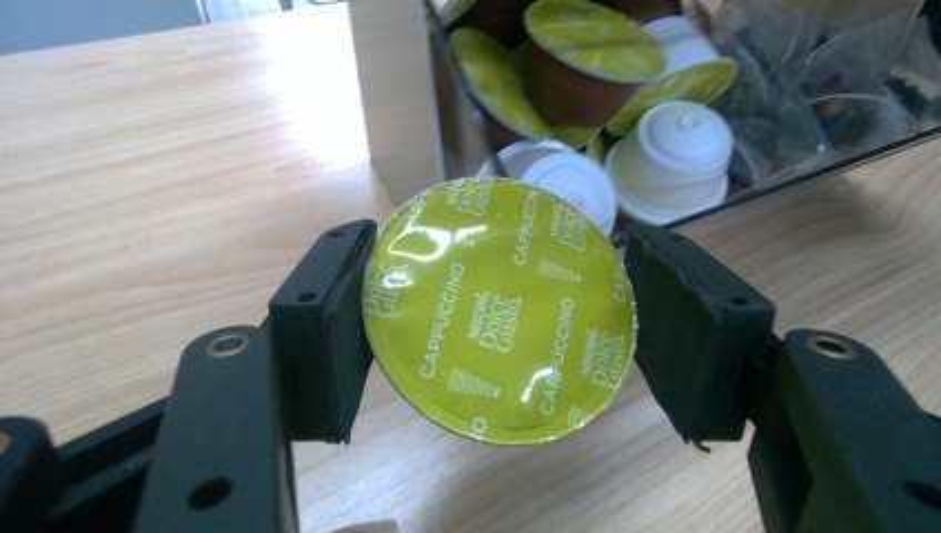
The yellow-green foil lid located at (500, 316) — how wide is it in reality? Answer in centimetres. 4.7 cm.
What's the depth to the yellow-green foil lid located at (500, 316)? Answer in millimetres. 81 mm.
